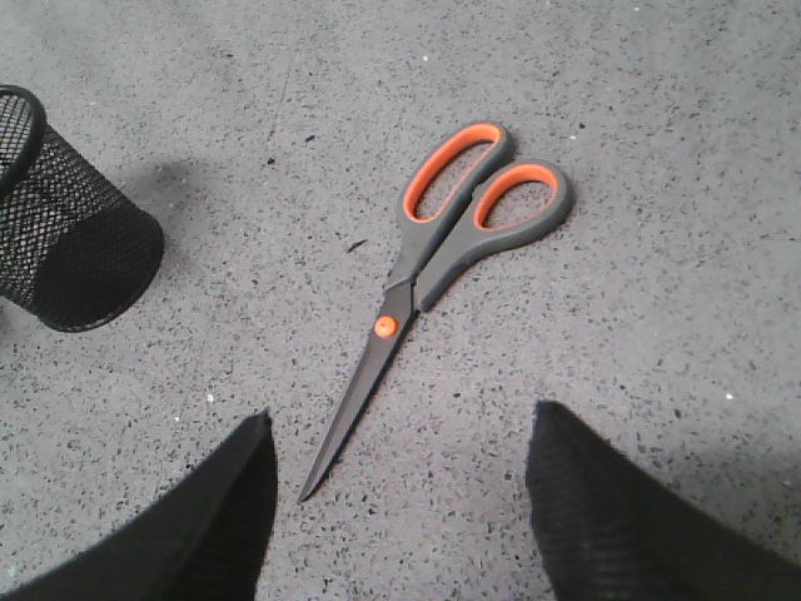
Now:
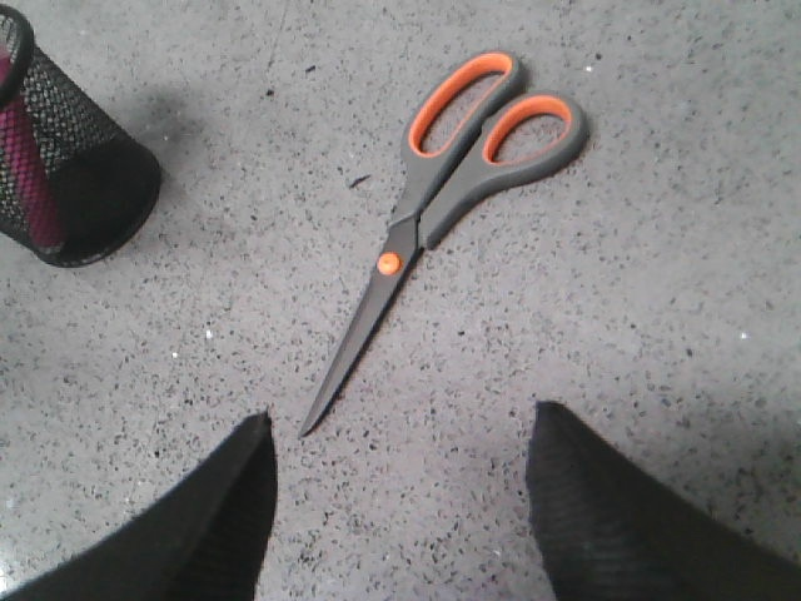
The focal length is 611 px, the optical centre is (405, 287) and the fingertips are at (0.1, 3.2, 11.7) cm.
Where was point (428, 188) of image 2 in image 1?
[422, 252]
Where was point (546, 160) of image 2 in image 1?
[534, 225]
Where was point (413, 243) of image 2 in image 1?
[409, 306]
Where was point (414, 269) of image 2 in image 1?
[410, 332]
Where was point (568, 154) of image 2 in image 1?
[556, 219]
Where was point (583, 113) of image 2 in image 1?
[569, 180]
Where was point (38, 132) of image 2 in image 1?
[46, 204]
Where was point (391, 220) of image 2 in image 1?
[387, 284]
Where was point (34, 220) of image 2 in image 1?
[42, 288]
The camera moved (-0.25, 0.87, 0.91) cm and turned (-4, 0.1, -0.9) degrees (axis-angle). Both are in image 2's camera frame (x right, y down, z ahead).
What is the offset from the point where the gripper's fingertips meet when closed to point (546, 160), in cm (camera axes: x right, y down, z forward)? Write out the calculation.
In image 1: (534, 225)
Lens distortion: small
Corrected for the turn = (534, 225) rotated by (4, -0.1, 0.9) degrees = (535, 184)
Disparity in y = 184 - 160 = 24 px
Pixels from centre = 184 - 287 = -103 px
Depth = (focal length * move down - pixels from centre * move ahead) / disparity = (611 * 0.87 - (-103) * 0.91) / 24 = (531.57 - (-93.73)) / 24 = 625.3 / 24 = 26.1 cm
Right of the camera = (x - centre x) * depth / focal length = (546 - 405) * 26.1 / 611 = 6.0 cm
Down from the camera = (y - centre y) * depth / focal length = (160 - 287) * 26.1 / 611 = -5.4 cm
Offset = (right, down, depth) - fingertips = (6.0, -5.4, 26.1) - (0.1, 3.2, 11.7) = (5.9, -8.6, 14.4) cm
Between the fingers? no
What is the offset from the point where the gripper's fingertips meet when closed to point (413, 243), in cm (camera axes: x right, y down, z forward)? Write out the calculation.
In image 1: (409, 306)
Lens distortion: small
Corrected for the turn = (409, 306) rotated by (4, -0.1, 0.9) degrees = (408, 263)
Disparity in y = 263 - 243 = 20 px
Pixels from centre = 263 - 287 = -24 px
Depth = (focal length * move down - pixels from centre * move ahead) / disparity = (611 * 0.87 - (-24) * 0.91) / 20 = (531.57 - (-21.84)) / 20 = 553.41 / 20 = 27.7 cm
Right of the camera = (x - centre x) * depth / focal length = (413 - 405) * 27.7 / 611 = 0.4 cm
Down from the camera = (y - centre y) * depth / focal length = (243 - 287) * 27.7 / 611 = -2.0 cm
Offset = (right, down, depth) - fingertips = (0.4, -2.0, 27.7) - (0.1, 3.2, 11.7) = (0.3, -5.2, 16.0) cm
Between the fingers? no
